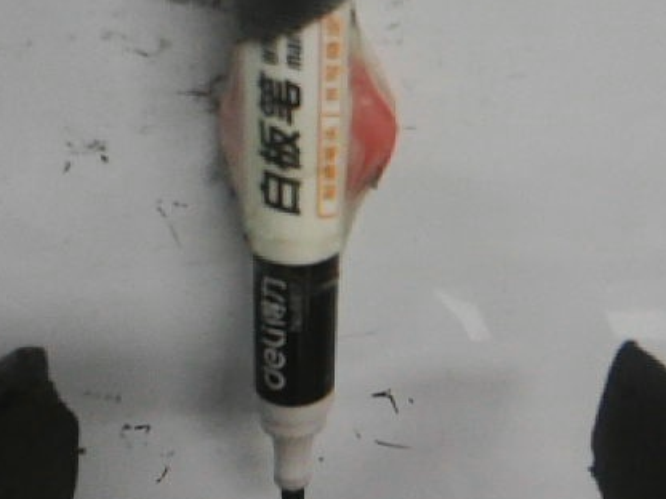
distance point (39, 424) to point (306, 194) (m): 0.05
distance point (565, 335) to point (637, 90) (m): 0.06
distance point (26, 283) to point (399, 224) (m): 0.08
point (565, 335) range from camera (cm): 18
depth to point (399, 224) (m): 0.16
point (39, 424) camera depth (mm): 94
